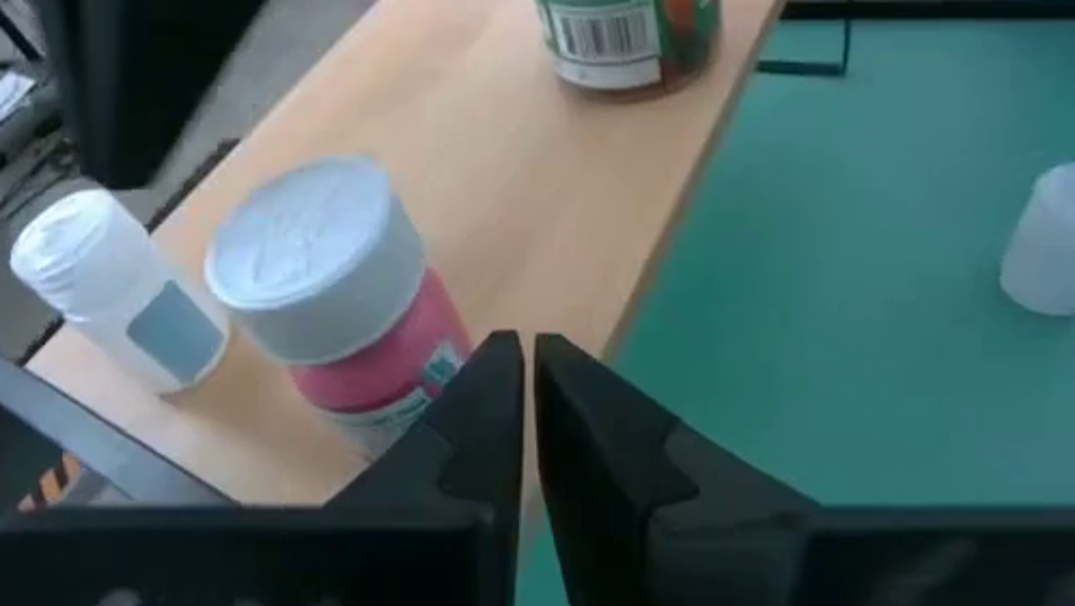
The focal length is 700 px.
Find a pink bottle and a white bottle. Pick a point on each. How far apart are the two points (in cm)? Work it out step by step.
Pink bottle: pixel (326, 285), depth ≈ 11.4 cm
White bottle: pixel (87, 257), depth ≈ 17.8 cm
Gap across the image ≈ 7.5 cm
Depth gap = 17.8 - 11.4 = 6.4 cm
Straight-line distance = sqrt(gap across the image^2 + depth gap^2) = sqrt(7.5^2 + 6.4^2) = 9.9 cm
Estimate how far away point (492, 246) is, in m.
0.218
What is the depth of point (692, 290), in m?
0.363
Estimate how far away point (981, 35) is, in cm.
41.1
